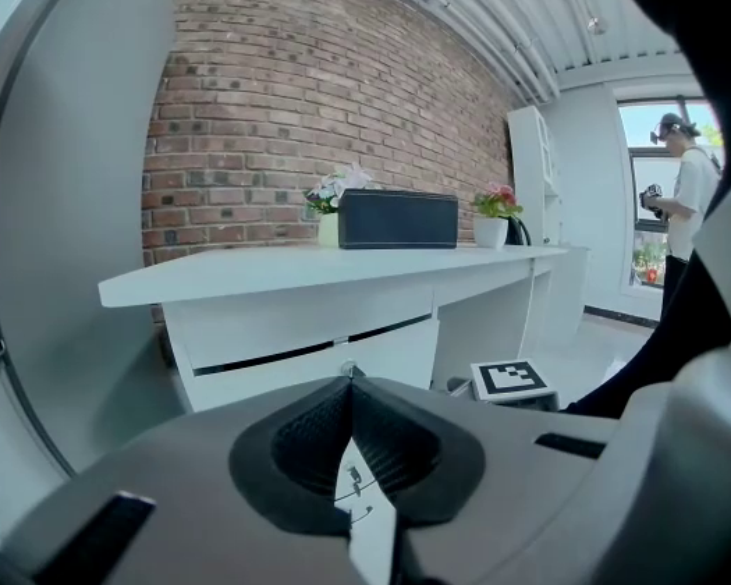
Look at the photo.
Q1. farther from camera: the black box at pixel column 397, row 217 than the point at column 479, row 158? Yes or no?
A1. no

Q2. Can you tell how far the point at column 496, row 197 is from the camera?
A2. ~43.1 cm

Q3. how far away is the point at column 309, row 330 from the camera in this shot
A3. ~21.7 cm

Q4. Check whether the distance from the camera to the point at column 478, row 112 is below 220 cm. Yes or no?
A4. yes

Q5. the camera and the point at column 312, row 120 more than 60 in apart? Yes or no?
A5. no

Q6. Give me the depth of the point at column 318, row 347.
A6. ~23.3 cm

